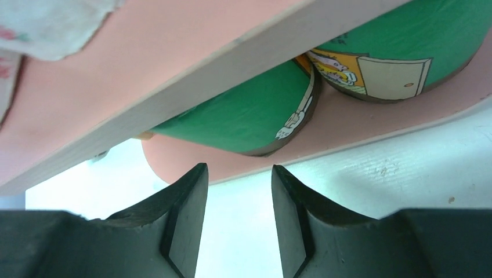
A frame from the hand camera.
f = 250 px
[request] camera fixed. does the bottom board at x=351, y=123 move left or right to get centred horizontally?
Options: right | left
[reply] left
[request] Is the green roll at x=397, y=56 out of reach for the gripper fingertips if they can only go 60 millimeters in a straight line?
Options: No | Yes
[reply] Yes
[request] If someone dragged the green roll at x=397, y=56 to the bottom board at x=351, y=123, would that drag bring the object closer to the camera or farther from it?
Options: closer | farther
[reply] farther
